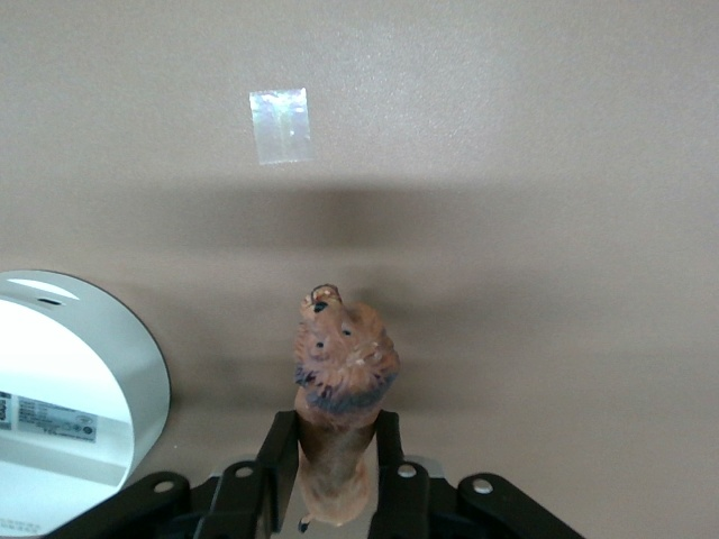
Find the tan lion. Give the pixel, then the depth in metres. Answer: <338, 377>, 0.128m
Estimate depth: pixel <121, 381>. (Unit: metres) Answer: Maybe 0.182m.
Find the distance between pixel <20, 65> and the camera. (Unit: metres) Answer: That's 0.179m.
